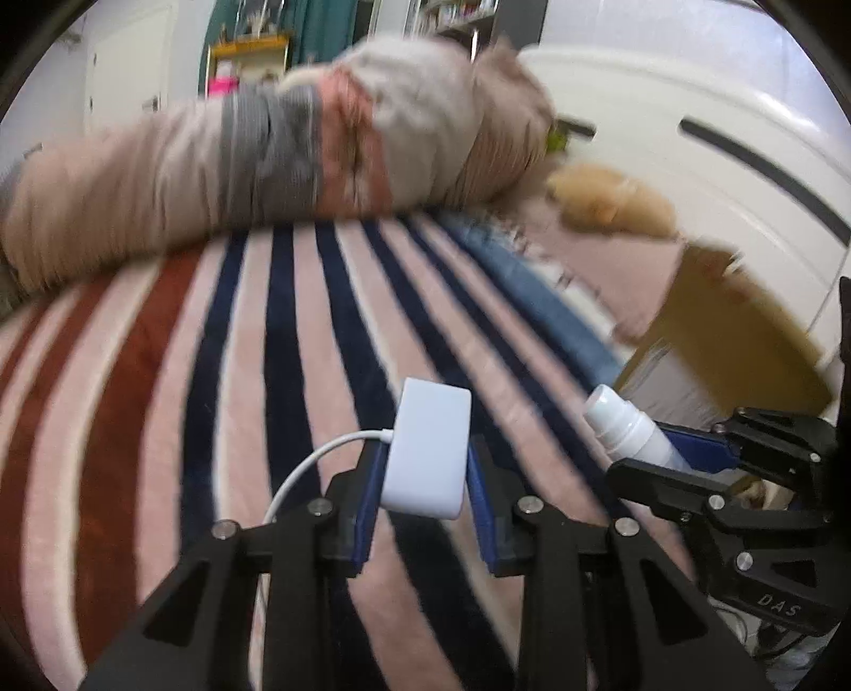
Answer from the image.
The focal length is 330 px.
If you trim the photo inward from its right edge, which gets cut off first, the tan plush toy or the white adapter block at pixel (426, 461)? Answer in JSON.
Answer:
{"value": "the tan plush toy"}
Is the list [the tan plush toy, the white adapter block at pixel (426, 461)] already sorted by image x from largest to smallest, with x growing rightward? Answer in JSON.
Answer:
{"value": "yes"}
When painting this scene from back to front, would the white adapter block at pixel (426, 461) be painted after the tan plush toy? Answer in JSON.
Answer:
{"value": "yes"}
